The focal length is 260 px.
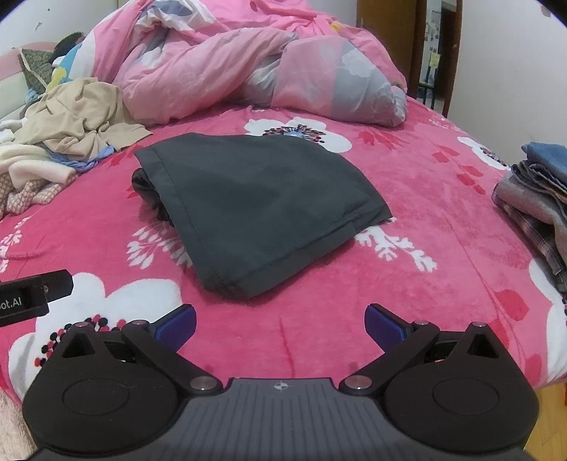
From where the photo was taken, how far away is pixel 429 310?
0.667 feet

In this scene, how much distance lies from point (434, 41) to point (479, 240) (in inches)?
123.25

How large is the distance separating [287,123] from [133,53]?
579mm

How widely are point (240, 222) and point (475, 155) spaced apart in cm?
64.9

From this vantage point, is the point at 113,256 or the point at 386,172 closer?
the point at 113,256

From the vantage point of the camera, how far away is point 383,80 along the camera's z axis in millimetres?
519

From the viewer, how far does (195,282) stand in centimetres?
23.0

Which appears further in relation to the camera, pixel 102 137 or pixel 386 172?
pixel 102 137

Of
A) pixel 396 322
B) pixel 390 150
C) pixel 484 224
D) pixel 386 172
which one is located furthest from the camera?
pixel 390 150

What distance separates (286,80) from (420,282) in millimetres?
607

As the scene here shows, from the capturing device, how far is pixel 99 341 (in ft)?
0.199

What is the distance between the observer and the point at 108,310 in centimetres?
20.0

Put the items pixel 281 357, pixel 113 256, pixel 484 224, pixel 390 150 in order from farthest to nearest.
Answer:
pixel 390 150 > pixel 484 224 > pixel 113 256 > pixel 281 357

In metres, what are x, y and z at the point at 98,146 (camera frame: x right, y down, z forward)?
(-0.477, -0.228, 0.514)

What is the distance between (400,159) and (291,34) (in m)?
0.518

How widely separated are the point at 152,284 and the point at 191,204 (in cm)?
8.9

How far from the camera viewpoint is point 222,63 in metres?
0.571

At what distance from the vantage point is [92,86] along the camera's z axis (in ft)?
1.687

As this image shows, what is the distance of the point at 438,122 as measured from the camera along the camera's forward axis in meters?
0.723

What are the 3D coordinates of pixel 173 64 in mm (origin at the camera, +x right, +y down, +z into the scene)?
(-301, -466, 547)

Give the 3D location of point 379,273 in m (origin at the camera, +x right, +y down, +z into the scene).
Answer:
(0.091, 0.036, 0.234)

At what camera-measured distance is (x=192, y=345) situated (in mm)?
180

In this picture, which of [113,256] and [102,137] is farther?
[102,137]
